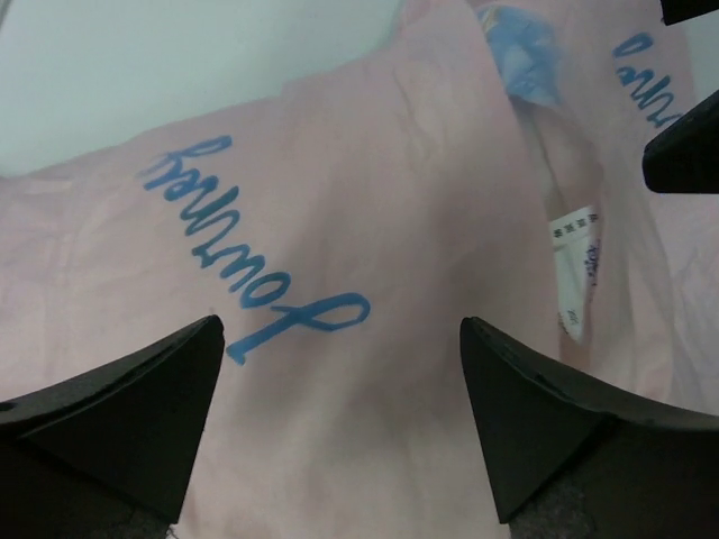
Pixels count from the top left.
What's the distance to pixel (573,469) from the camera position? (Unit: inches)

about 2.9 in

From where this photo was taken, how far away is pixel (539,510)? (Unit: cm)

about 8.7 cm

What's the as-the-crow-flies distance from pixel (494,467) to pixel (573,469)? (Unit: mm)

about 47 mm

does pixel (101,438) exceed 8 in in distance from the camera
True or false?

false

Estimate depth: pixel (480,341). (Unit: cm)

about 12.7 cm

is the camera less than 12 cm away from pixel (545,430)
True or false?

true

